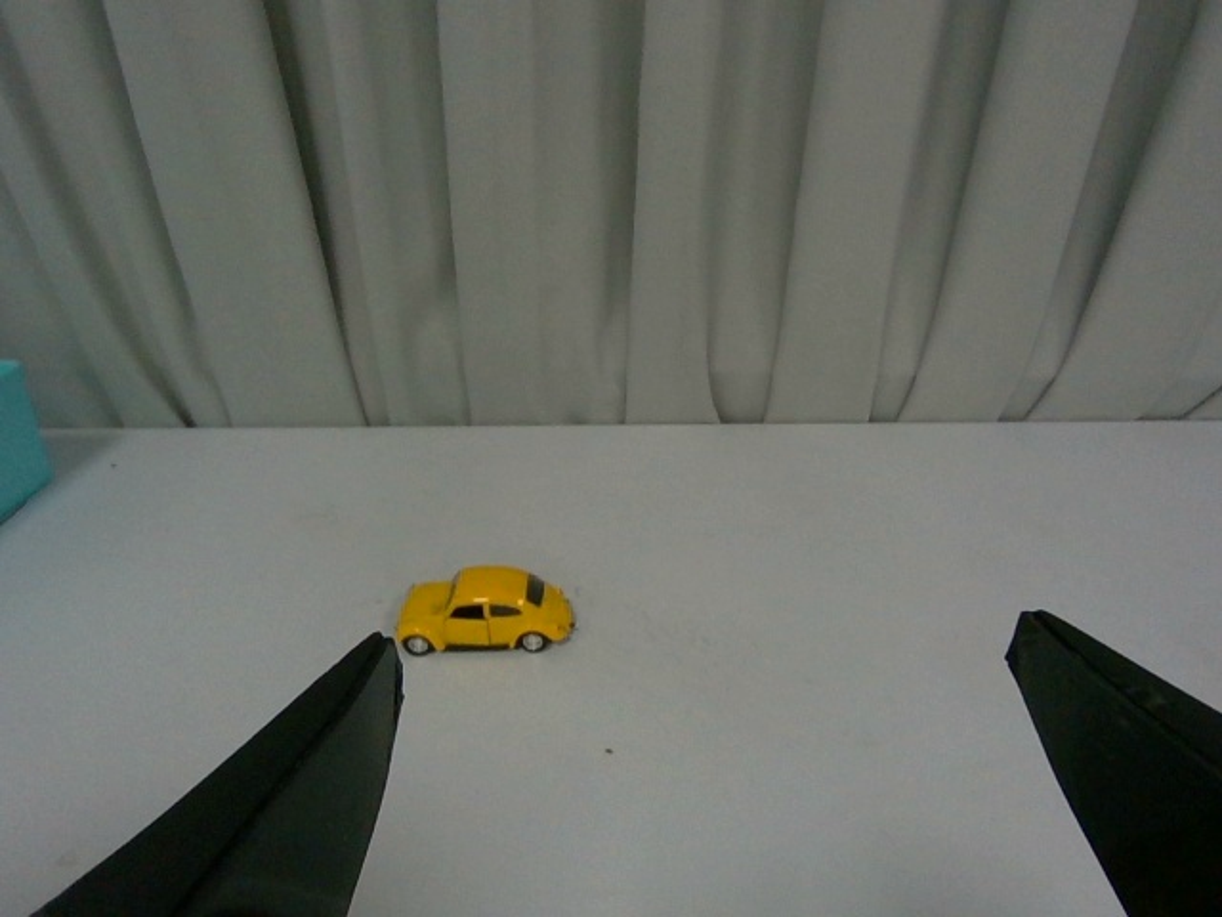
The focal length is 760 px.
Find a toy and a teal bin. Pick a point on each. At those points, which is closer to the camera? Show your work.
Toy: at (493, 606), depth ~ 43.3 cm
Teal bin: at (23, 453), depth ~ 58.9 cm
Comparison: 43.3 < 58.9
Closer to the camera: toy
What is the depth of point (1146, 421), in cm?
72.5
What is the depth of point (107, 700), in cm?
43.8
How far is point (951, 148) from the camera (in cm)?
55.4
